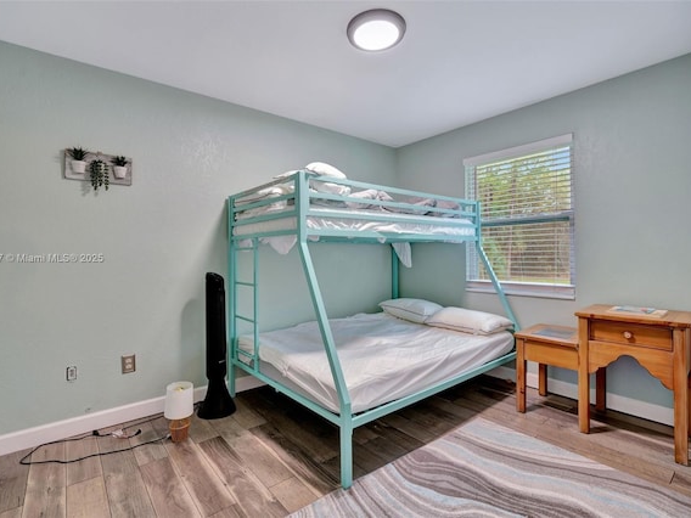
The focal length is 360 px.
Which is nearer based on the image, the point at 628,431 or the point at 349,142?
the point at 628,431

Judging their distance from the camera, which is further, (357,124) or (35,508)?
(357,124)

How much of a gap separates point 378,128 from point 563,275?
203cm

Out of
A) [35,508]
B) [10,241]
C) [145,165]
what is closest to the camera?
[35,508]

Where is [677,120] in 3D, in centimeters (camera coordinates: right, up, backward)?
(207, 86, -229)

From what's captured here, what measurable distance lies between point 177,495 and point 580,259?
293 cm

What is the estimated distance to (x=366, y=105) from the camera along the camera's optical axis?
289 cm

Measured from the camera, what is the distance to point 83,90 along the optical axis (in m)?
2.19

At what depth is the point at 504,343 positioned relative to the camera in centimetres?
275

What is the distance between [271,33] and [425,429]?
2509 millimetres

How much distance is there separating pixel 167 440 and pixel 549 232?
306cm

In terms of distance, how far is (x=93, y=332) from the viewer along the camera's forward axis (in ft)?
7.26

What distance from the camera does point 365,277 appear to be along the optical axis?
375cm

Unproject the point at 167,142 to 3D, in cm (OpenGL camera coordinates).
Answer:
(-126, 82, -250)

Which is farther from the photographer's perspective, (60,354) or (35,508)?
(60,354)

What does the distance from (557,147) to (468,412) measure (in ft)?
6.91

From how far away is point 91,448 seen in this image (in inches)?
79.0

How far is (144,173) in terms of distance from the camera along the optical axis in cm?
240

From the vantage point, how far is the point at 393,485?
5.66 ft

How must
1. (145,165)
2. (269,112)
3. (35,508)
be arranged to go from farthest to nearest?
(269,112) → (145,165) → (35,508)

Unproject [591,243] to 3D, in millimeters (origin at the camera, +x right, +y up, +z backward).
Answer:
(1782, 110, -2641)

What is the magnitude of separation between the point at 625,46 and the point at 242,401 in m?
3.38

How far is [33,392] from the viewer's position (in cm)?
203
